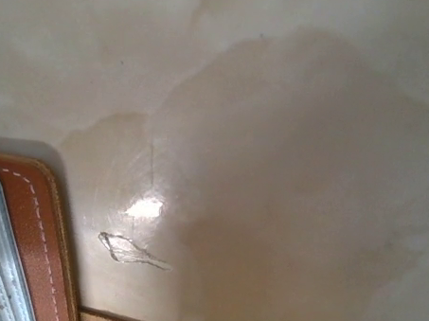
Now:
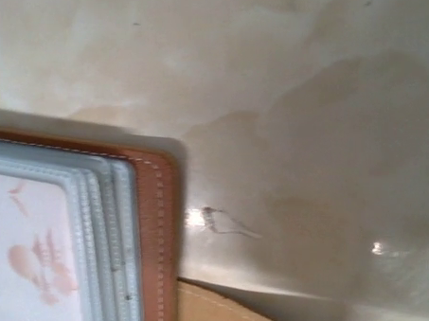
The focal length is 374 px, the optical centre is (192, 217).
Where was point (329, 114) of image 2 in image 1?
[234, 114]
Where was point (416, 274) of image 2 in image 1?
[357, 310]
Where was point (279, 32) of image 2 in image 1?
[158, 2]
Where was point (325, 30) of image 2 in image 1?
out of view
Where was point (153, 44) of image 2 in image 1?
[1, 22]
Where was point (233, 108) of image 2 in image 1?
[114, 107]
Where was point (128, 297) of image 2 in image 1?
out of view
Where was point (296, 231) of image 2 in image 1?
[211, 260]
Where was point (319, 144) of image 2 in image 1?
[226, 153]
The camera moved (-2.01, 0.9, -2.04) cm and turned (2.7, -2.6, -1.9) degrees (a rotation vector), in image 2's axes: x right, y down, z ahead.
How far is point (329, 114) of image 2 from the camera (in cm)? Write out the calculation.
Match in image 1: (234, 114)
Lens distortion: small
With the camera's turn undone = (234, 114) rotated by (-2.7, 2.6, 1.9) degrees = (254, 134)
Parallax in x = 254 − 329 = -75 px
Pixels from centre = 254 − 192 = 62 px
Depth = (focal length × move right − pixels from centre × move ahead) / parallax = (374 × (-2.01) − 62 × (-2.04)) / (-75) = (-751.74 − (-126.48)) / (-75) = -625.26 / (-75) = 8.3 cm
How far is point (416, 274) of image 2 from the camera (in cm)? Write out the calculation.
Match in image 1: (357, 310)
Lens distortion: small
With the camera's turn undone = (357, 310) rotated by (-2.7, 2.6, 1.9) degrees = (376, 337)
Parallax in y = 337 − 274 = 63 px
Pixels from centre = 337 − 217 = 120 px
Depth = (focal length × move down − pixels from centre × move ahead) / parallax = (374 × 0.9 − 120 × (-2.04)) / 63 = (336.6 − (-244.8)) / 63 = 581.4 / 63 = 9.2 cm
